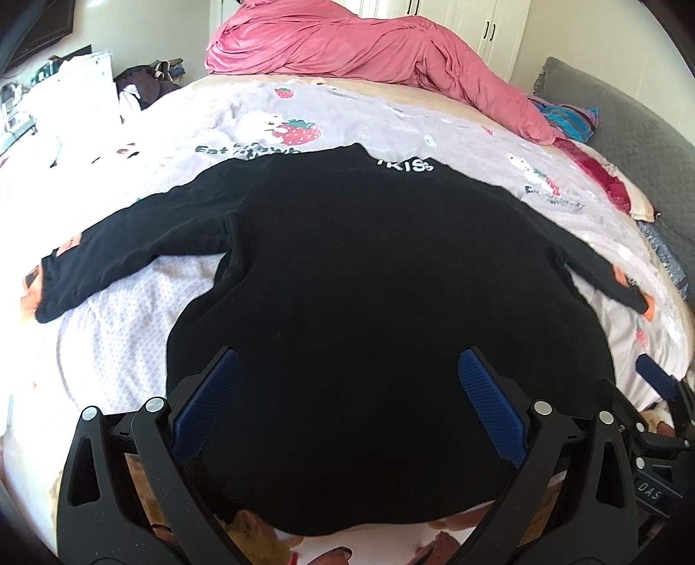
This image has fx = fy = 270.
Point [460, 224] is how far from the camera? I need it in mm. Somewhere near 285mm.
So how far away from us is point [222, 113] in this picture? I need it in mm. It's about 425mm away.
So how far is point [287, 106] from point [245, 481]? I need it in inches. Just about 24.7in.
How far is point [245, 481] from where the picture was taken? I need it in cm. I'd estimate 11.5cm.
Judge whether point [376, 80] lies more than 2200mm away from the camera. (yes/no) no
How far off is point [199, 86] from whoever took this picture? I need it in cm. About 73.3cm from the camera.
